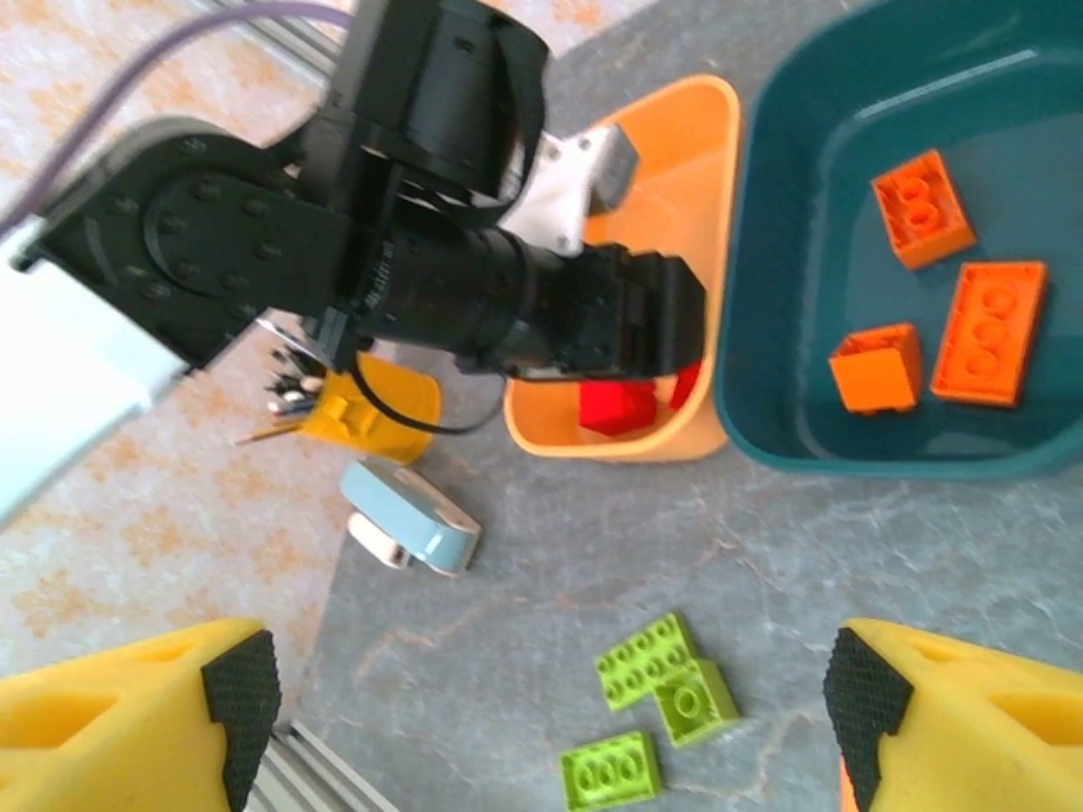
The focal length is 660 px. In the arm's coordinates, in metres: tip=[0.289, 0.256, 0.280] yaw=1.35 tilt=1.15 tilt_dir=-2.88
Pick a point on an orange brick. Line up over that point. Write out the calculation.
Orange brick: pixel (999, 295)
Where the gripper would land: (1040, 710)
Offset right in the picture ≈ 0.039 m (as if seen from straight overhead; perspective puts the point's pixel left of the landing spot)
Offset up in the picture ≈ 0.168 m
Picture right, in the arm's axes = (cos(yaw), sin(yaw)) = (cos(1.35), sin(1.35)) = (0.219, 0.976)
Picture up, in the arm's axes = (-sin(yaw), cos(yaw)) = (-0.976, 0.219)
Move = offset right * picture right + offset up * picture up = 0.039 * (0.219, 0.976) + 0.168 * (-0.976, 0.219) = (-0.155, 0.075) m
New position = tip + move = (0.289, 0.256) + (-0.155, 0.075) = (0.134, 0.331) m
Length of the move = sqrt((-0.155)^2 + 0.075^2) = 0.172 m
Lined up to begin with (within 0.02 m)? 0.172 >= 0.02, so no
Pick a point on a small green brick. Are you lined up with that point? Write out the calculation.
Small green brick: pixel (698, 706)
Where the gripper would land: (1040, 710)
Offset right in the picture ≈ -0.141 m
Offset up in the picture ≈ 0.007 m
Picture right, in the arm's axes = (cos(yaw), sin(yaw)) = (cos(1.35), sin(1.35)) = (0.219, 0.976)
Picture up, in the arm's axes = (-sin(yaw), cos(yaw)) = (-0.976, 0.219)
Move = offset right * picture right + offset up * picture up = -0.141 * (0.219, 0.976) + 0.007 * (-0.976, 0.219) = (-0.038, -0.136) m
New position = tip + move = (0.289, 0.256) + (-0.038, -0.136) = (0.251, 0.120) m
Length of the move = sqrt((-0.038)^2 + (-0.136)^2) = 0.141 m
Lined up (within 0.02 m)? 0.141 >= 0.02, so no
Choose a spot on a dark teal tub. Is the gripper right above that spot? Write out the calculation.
Dark teal tub: pixel (975, 80)
Where the gripper would land: (1040, 710)
Offset right in the picture ≈ 0.065 m (as if seen from straight overhead; perspective puts the point's pixel left of the landing spot)
Offset up in the picture ≈ 0.296 m
Picture right, in the arm's axes = (cos(yaw), sin(yaw)) = (cos(1.35), sin(1.35)) = (0.219, 0.976)
Picture up, in the arm's axes = (-sin(yaw), cos(yaw)) = (-0.976, 0.219)
Move = offset right * picture right + offset up * picture up = 0.065 * (0.219, 0.976) + 0.296 * (-0.976, 0.219) = (-0.275, 0.128) m
New position = tip + move = (0.289, 0.256) + (-0.275, 0.128) = (0.014, 0.384) m
Length of the move = sqrt((-0.275)^2 + 0.128^2) = 0.303 m
Lined up (within 0.02 m)? 0.303 >= 0.02, so no
